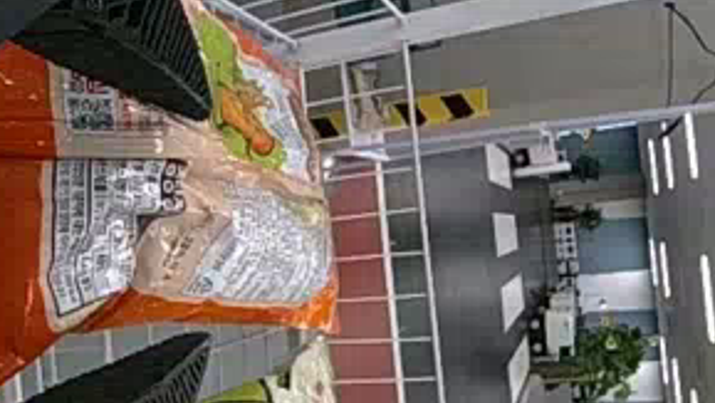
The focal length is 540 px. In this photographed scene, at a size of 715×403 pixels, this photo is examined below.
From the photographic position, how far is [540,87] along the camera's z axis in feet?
6.08

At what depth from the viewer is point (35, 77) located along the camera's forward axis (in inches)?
5.57

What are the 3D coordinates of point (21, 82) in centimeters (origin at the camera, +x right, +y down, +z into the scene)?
(-8.1, -2.9, 13.9)

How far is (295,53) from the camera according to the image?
1.213 ft

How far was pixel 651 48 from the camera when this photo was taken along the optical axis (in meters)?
1.71

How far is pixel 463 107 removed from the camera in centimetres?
196.2

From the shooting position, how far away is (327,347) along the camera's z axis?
0.35 m

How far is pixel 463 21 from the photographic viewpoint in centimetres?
32.9

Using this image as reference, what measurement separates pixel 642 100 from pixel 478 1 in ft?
5.51

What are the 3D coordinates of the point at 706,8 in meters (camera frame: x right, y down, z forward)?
(1.120, -0.623, 1.632)

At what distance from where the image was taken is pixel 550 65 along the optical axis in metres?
1.84

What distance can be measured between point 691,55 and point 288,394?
6.090 feet

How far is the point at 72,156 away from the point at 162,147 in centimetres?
2.7

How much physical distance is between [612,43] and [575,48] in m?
0.12

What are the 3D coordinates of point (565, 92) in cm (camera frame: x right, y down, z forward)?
(72.7, -38.1, 182.3)

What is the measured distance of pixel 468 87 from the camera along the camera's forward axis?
1.95m
